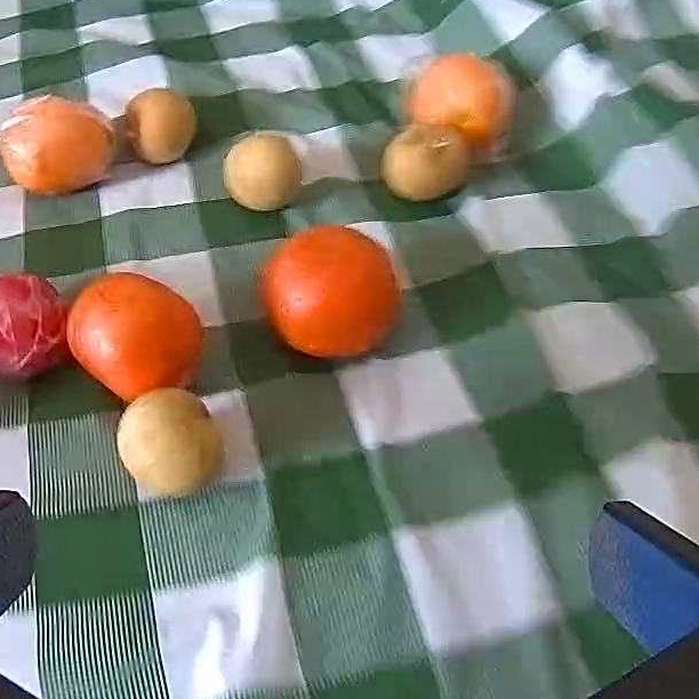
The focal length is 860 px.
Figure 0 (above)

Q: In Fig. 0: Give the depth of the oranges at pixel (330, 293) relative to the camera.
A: approx. 0.228 metres
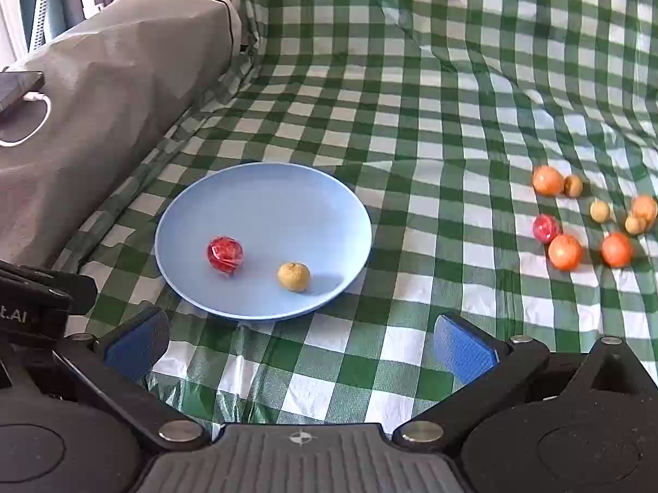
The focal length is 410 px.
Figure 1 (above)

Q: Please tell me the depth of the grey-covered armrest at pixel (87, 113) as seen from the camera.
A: approx. 0.367 metres
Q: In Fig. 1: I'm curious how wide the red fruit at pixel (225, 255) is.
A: approx. 0.032 metres
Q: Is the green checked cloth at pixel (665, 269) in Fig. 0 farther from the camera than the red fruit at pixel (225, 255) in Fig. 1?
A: no
